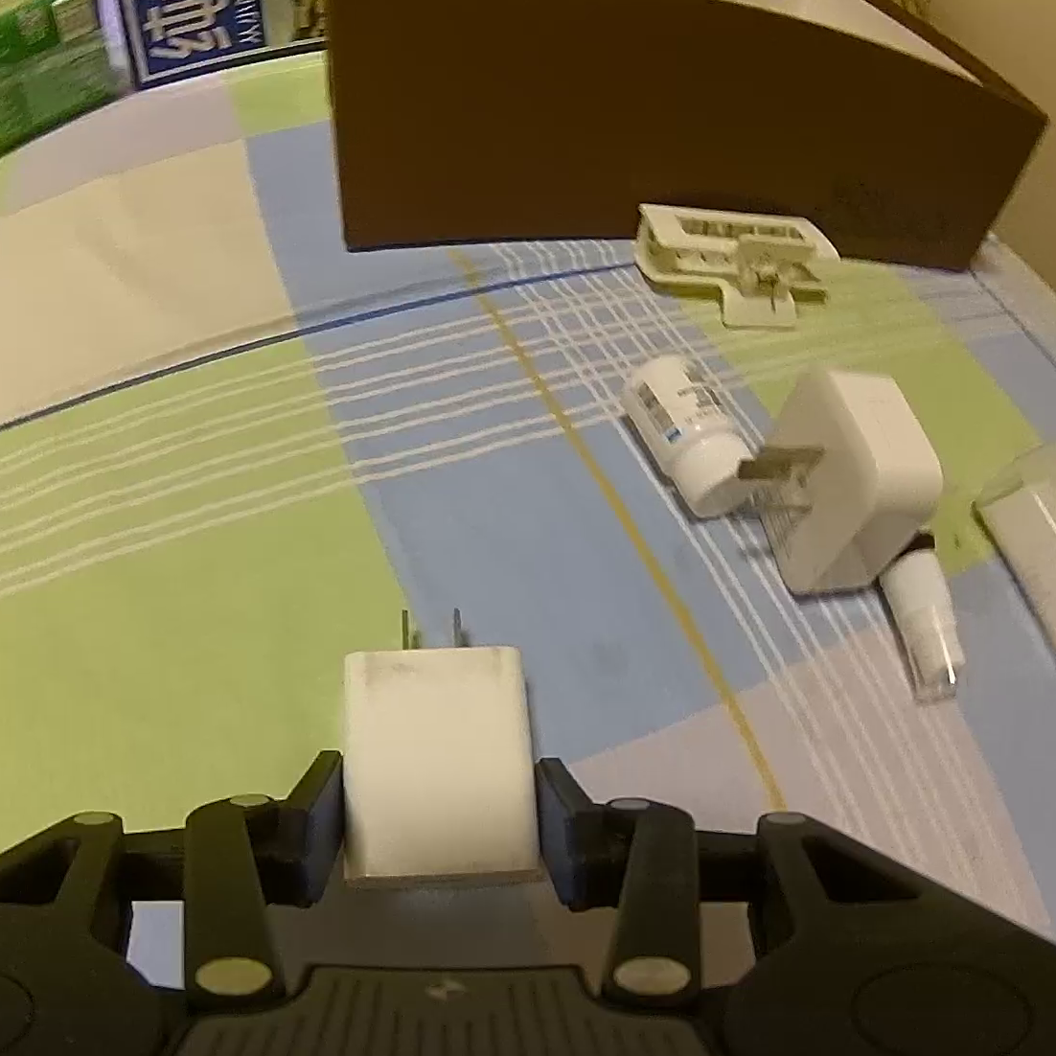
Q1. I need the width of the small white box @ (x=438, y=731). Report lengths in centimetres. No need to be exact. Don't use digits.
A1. Three centimetres.

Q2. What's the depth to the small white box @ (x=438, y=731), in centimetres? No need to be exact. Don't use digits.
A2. Thirteen centimetres.

